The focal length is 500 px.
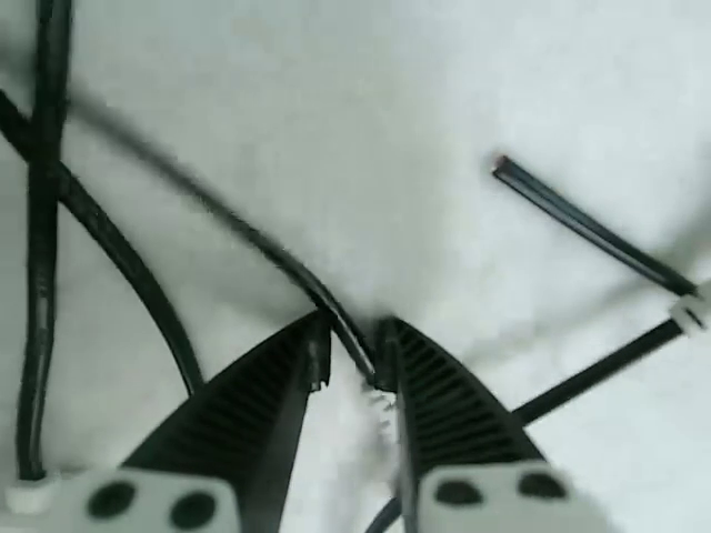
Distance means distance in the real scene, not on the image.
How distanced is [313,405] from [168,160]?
74 mm

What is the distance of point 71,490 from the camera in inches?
2.86

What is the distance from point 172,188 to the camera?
4.51 inches

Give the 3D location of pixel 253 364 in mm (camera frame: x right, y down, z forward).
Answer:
(-22, 20, 100)

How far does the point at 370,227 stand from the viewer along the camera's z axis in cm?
11.9

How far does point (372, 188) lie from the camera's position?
0.116 m

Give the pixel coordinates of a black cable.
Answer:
[317, 298]

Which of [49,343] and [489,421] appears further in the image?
[49,343]

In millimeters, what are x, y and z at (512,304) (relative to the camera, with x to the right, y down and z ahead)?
(38, 10, 128)

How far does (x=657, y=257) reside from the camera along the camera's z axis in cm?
12.3

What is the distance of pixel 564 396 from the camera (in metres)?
0.130

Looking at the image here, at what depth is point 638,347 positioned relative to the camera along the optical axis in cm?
12.7

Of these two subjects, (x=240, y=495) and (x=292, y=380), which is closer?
(x=240, y=495)

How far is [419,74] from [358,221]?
3.5 cm

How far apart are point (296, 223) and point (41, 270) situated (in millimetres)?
62

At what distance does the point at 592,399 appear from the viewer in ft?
0.461

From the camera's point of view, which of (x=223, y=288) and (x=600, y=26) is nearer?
(x=600, y=26)
